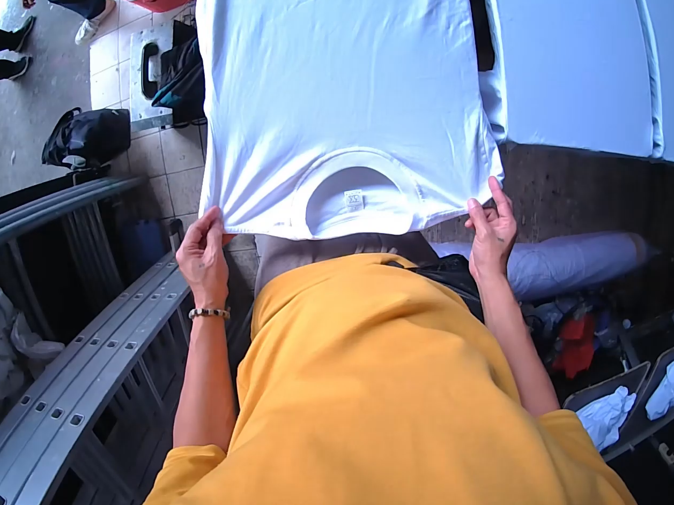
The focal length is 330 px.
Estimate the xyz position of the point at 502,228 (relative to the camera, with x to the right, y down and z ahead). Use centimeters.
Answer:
(24.1, -3.6, 43.9)

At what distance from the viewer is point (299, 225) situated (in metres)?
0.465

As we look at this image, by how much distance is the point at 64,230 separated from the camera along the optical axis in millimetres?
1000

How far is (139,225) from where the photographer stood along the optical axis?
1400 mm

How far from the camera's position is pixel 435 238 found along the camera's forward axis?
1347 mm

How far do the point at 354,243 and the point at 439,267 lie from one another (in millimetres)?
143

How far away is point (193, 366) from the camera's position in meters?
0.397

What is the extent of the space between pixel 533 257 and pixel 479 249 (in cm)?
105.9

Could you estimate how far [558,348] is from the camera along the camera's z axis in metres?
1.308

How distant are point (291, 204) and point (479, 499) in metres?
0.426

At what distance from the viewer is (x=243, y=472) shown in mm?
180

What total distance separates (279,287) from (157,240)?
1237mm

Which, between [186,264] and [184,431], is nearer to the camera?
[184,431]

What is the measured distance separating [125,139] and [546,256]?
2013 mm

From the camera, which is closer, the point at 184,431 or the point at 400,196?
the point at 184,431

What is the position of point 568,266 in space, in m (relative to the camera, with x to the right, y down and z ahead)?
(1.060, 0.062, 1.241)

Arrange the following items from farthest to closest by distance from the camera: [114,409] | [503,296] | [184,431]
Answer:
[114,409] → [503,296] → [184,431]

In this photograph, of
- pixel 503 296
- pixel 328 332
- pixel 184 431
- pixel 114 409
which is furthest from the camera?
pixel 114 409

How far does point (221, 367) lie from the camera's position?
1.340 ft

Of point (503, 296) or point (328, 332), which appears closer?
point (328, 332)

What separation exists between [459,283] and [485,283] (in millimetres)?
49

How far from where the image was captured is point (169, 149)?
1.314 m

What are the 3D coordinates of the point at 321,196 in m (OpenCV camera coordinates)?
(-0.023, -0.082, 0.479)
